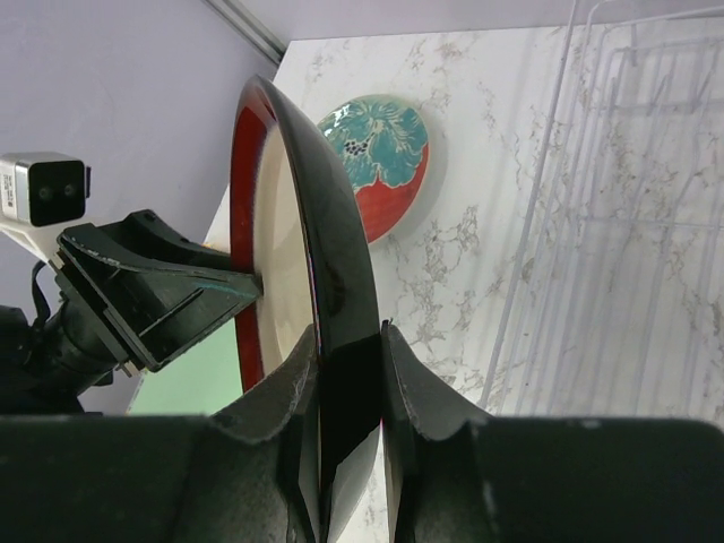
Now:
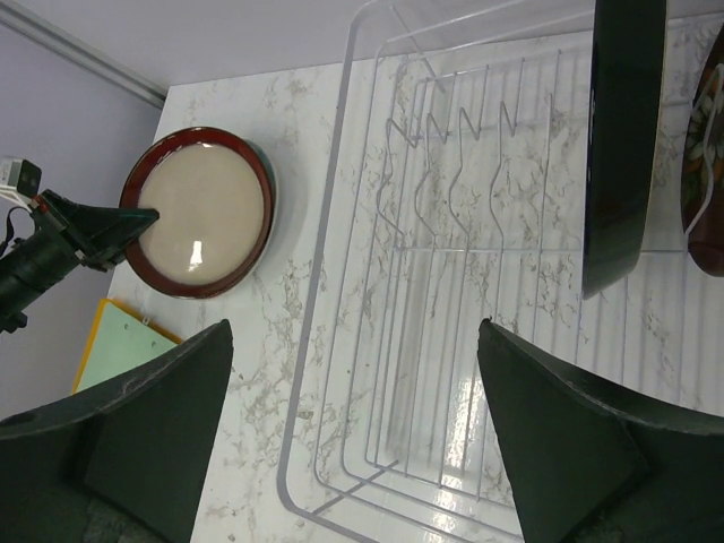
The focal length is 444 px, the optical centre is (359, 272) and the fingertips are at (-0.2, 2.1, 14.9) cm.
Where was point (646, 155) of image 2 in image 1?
out of view
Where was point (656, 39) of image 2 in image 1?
out of view
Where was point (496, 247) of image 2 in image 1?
[695, 226]
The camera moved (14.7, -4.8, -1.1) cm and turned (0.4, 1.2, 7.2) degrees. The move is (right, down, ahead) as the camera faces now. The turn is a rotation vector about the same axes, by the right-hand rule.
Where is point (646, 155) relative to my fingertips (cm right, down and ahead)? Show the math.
Match in image 1: out of view, so can't triangulate
Depth by eye ~ 17.5 cm
Right of the camera = (x - centre x) * depth / focal length = (646 - 359) * 17.5 / 444 = 11.3 cm
Down from the camera = (y - centre y) * depth / focal length = (155 - 272) * 17.5 / 444 = -4.6 cm
Offset = (right, down, depth) - fingertips = (11.3, -4.6, 17.5) - (-0.2, 2.1, 14.9) = (11.5, -6.7, 2.6) cm
Between the fingers? no
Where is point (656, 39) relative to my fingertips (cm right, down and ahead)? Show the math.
Match in image 1: out of view, so can't triangulate
Depth by eye ~ 16.4 cm
Right of the camera ~ 11.1 cm
Down from the camera ~ -8.7 cm
Offset = (right, down, depth) - fingertips = (11.1, -8.7, 16.4) - (-0.2, 2.1, 14.9) = (11.3, -10.8, 1.5) cm
Between the fingers? no
